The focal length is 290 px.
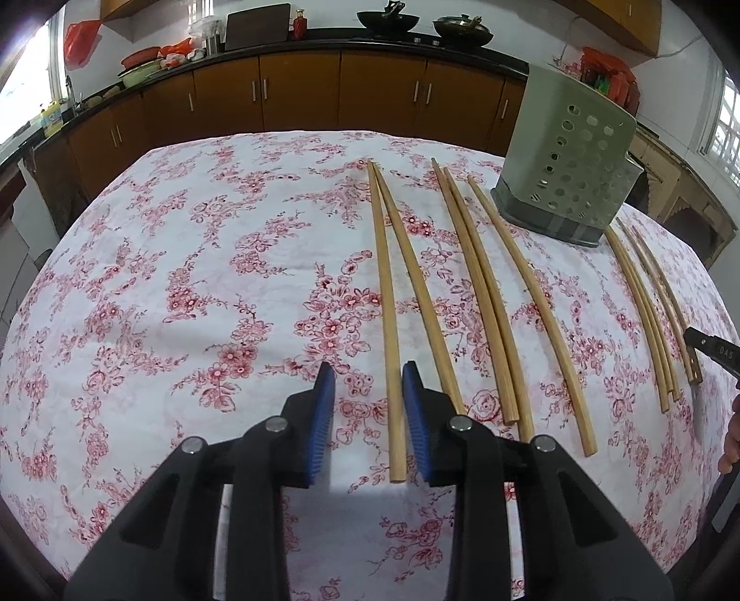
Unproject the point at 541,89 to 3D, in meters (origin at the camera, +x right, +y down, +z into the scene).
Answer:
(0.134, -0.164, 0.142)

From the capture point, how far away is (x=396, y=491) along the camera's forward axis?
10.0cm

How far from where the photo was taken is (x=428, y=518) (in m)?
0.092

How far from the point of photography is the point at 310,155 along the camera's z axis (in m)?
0.274

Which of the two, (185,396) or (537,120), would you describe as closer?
(185,396)

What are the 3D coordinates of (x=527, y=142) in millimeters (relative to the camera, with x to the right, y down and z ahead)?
(131, -131, 180)

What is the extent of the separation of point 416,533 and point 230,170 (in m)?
0.328

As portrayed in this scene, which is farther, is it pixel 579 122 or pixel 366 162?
pixel 366 162

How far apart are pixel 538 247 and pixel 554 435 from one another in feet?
0.515

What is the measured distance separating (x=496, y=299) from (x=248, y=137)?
358mm

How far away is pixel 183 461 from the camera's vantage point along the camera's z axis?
5.7 centimetres

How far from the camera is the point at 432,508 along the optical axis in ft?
0.312

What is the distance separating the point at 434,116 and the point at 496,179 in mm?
1140

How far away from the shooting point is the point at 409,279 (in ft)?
0.567

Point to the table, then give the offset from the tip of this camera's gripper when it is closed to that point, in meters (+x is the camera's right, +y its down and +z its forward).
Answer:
[194,287], offset (-0.109, -0.044, 0.024)

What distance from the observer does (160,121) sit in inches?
40.14

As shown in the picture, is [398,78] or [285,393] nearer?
[285,393]

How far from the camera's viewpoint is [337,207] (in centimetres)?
21.3
